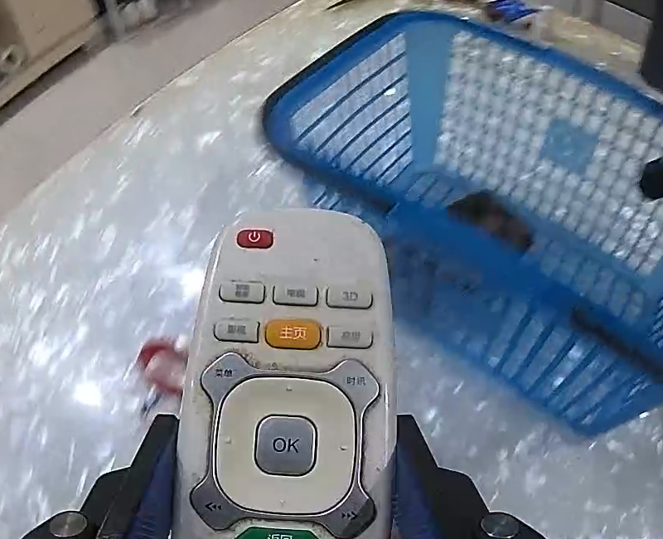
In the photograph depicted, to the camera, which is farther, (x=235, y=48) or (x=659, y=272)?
(x=235, y=48)

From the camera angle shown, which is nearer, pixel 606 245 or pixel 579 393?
pixel 579 393

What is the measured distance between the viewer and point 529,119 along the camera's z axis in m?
0.33

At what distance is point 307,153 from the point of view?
0.782 feet

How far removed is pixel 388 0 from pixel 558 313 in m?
0.58

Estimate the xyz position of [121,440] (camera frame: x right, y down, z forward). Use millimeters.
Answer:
(-136, 111, 297)

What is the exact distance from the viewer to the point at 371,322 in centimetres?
11.0

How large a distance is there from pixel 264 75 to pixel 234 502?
1.672 feet

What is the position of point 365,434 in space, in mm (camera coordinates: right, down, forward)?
(7, 31, 93)

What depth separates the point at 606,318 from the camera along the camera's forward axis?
0.17 meters

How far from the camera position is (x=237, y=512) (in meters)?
0.08

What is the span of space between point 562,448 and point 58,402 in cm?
34.1

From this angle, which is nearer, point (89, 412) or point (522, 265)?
point (522, 265)

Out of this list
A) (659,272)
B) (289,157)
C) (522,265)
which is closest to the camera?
(522,265)

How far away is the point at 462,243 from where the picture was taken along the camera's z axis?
0.651ft

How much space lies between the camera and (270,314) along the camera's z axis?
0.10 m

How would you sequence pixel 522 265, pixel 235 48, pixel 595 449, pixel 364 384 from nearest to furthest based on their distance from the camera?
pixel 364 384 → pixel 522 265 → pixel 595 449 → pixel 235 48

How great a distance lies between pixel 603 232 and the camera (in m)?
0.35

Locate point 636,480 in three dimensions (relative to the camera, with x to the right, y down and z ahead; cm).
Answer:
(20.0, 13.1, 26.5)

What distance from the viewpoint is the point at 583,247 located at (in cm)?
36.1

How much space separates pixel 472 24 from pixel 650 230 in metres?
0.19

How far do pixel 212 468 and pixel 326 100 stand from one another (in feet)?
0.79

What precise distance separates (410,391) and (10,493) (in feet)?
0.92
